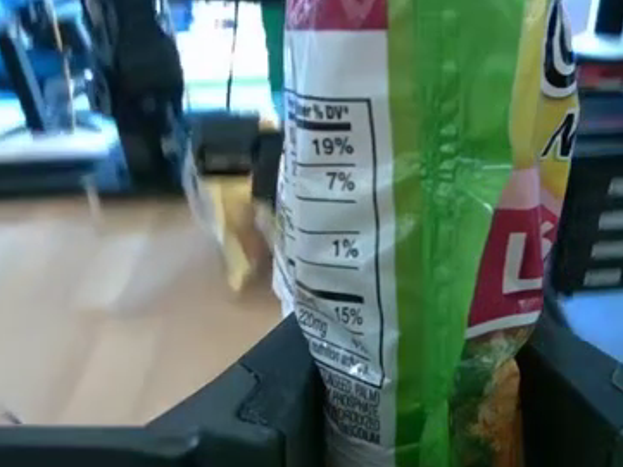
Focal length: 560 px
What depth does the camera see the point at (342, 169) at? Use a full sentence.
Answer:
The camera is separated from the point at (342, 169) by 71 mm.
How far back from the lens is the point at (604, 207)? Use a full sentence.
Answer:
Seen from the camera, the point at (604, 207) lies at a depth of 614 mm.
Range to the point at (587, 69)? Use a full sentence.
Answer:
The point at (587, 69) has a depth from the camera of 2409 mm.
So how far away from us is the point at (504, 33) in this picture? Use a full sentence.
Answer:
The range from the camera to the point at (504, 33) is 64 mm.
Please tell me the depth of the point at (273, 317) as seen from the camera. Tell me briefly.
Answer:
The scene depth at the point at (273, 317) is 452 mm.
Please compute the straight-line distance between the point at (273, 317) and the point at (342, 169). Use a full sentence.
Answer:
The distance from the point at (273, 317) to the point at (342, 169) is 390 mm.
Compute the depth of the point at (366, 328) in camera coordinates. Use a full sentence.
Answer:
Relative to the camera, the point at (366, 328) sits at a depth of 73 mm.
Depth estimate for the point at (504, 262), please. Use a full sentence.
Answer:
The distance between the lens and the point at (504, 262) is 71 mm.
